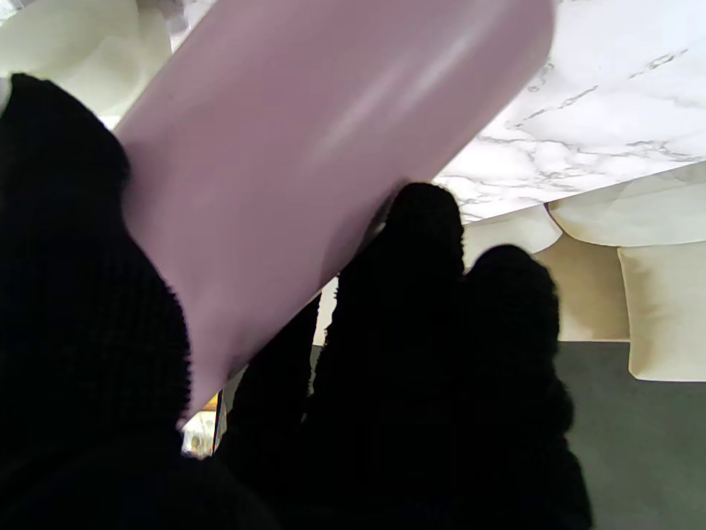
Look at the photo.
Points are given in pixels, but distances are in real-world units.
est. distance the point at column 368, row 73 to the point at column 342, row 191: 2.9 centimetres.
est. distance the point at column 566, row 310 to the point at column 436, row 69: 48.2 centimetres.
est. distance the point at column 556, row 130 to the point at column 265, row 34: 25.7 centimetres.
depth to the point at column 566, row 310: 51.0 centimetres.
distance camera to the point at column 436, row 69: 10.5 centimetres.
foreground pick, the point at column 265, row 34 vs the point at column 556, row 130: The point at column 265, row 34.
